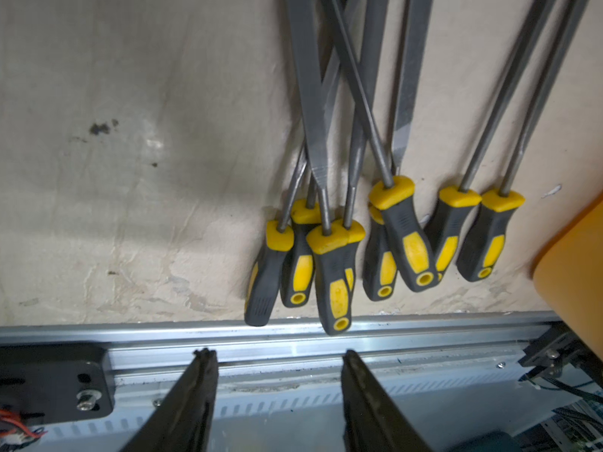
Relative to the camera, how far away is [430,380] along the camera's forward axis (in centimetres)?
28.0

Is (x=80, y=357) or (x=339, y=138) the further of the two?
(x=80, y=357)

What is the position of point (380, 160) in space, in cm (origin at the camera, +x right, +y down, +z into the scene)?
(2.8, -2.3, 9.5)

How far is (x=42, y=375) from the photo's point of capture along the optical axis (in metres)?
0.123

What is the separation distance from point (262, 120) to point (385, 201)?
55mm

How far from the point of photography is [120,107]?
0.076 metres

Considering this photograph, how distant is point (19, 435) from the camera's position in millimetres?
133

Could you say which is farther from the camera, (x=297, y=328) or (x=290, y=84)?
(x=297, y=328)

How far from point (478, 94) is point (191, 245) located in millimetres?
134

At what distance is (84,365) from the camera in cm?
12.7

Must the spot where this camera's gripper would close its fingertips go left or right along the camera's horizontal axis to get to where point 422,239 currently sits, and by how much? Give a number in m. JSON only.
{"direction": "right", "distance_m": 0.059}

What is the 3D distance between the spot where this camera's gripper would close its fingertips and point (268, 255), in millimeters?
39

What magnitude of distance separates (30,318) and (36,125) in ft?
0.319

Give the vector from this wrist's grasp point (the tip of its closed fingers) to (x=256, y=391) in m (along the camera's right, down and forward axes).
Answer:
(-0.028, 0.074, 0.104)

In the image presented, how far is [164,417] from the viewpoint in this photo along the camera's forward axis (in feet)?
0.200

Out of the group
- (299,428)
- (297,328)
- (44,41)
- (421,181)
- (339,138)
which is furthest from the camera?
(299,428)

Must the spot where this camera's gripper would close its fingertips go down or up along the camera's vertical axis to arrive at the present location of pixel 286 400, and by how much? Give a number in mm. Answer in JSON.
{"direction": "down", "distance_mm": 95}

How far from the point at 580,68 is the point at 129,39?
0.170m

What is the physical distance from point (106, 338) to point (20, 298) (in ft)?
0.141

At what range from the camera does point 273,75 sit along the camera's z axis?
0.083 m

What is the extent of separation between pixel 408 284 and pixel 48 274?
16.5 centimetres

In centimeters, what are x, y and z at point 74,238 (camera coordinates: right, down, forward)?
(-9.3, 0.5, 9.6)

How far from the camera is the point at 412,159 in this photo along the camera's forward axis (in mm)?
117

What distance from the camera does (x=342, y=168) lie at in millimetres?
111

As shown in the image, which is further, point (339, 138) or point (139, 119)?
point (339, 138)

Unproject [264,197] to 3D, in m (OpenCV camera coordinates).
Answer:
(-0.017, -0.012, 0.108)

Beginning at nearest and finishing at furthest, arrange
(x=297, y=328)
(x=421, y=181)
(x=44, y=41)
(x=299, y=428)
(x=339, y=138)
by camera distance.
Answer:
(x=44, y=41) < (x=339, y=138) < (x=421, y=181) < (x=297, y=328) < (x=299, y=428)
